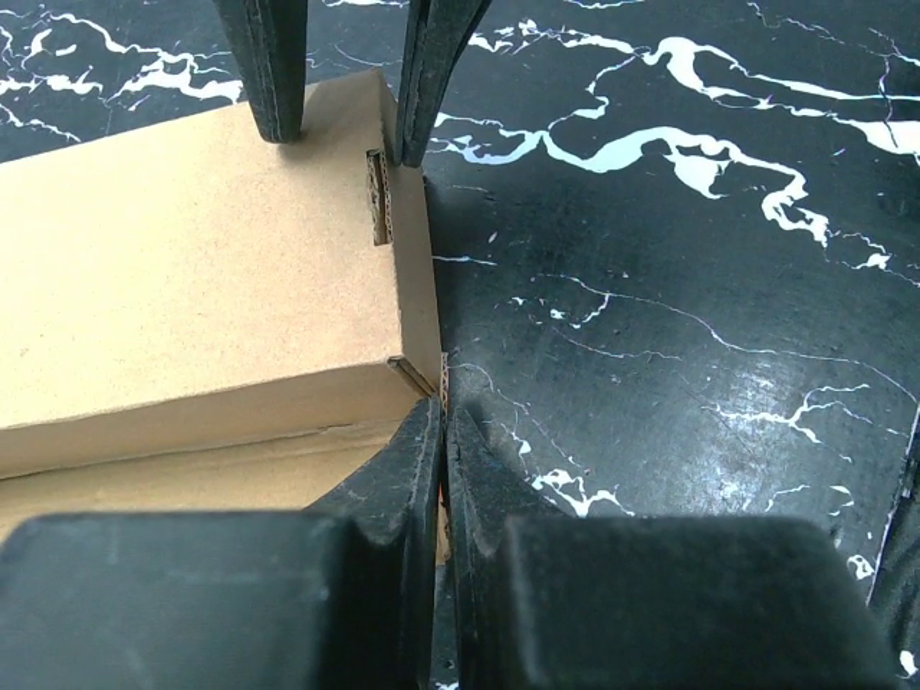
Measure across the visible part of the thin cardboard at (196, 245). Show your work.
Real size ~ 10.1 cm
Edges: (176, 121), (230, 444)
Apparent size = sqrt((230 - 176)**2 + (444 - 121)**2) = 327 px
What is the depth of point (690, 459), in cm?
16.2
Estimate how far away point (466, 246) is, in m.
0.197
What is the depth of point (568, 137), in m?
0.203
